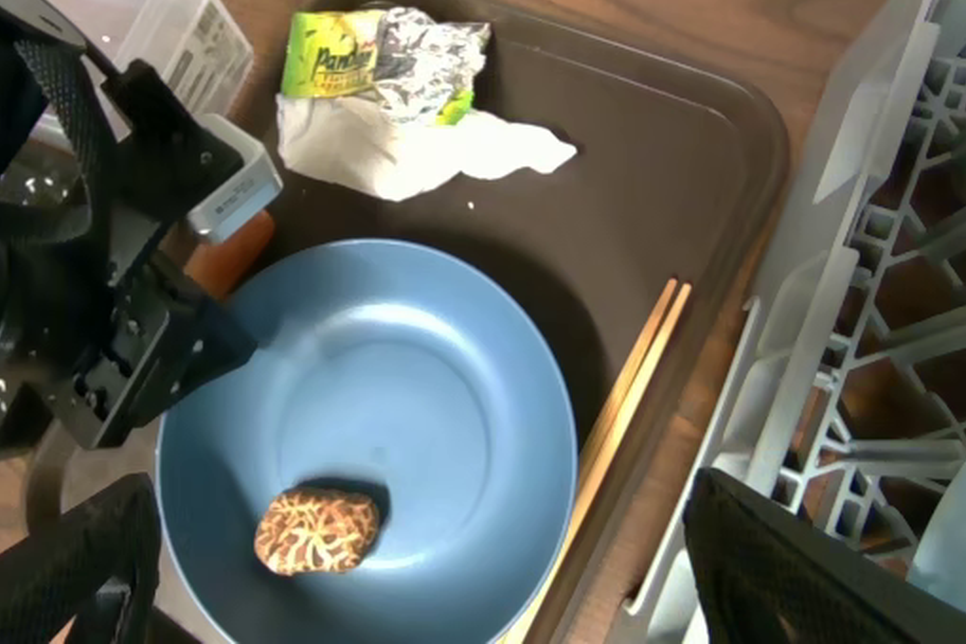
> Tell me which way, left or right, the TCP should go for the white napkin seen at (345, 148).
A. left
B. right
A
> Can you tell how far the white napkin is from the camera?
A. 18.1 centimetres
B. 36.3 centimetres
B
